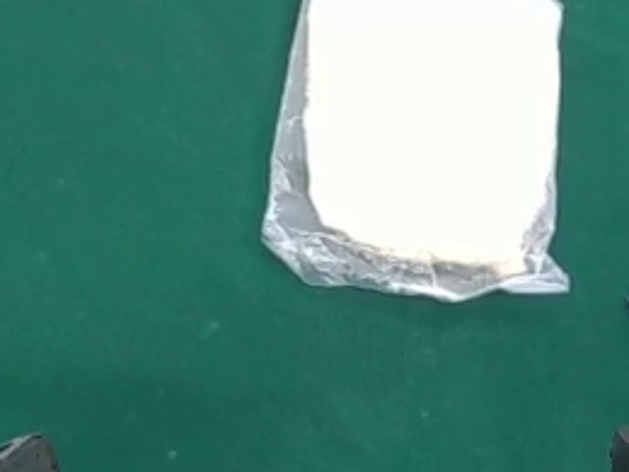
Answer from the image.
Question: dist the surface at (x=422, y=78) to the surface at (x=567, y=378)? Answer in m. Tell me briefly.
Answer: The 3D distance between the surface at (x=422, y=78) and the surface at (x=567, y=378) comes to 0.100 m.

Question: How far is the surface at (x=240, y=22) from me, looking through this camera? Answer in m. Tell me briefly.
Answer: The distance from the camera to the surface at (x=240, y=22) is 0.286 m.

Question: What's the z-distance of the surface at (x=422, y=78) from the camera? Answer in m. Tell me briefly.
Answer: Seen from the camera, the surface at (x=422, y=78) lies at a depth of 0.284 m.

Question: How far from the camera would you say the surface at (x=383, y=170) is? Answer in m. Tell me briefly.
Answer: The depth of the surface at (x=383, y=170) is 0.268 m.

Question: What is the depth value of the surface at (x=615, y=400)? Answer in m. Tell me briefly.
Answer: The depth of the surface at (x=615, y=400) is 0.280 m.

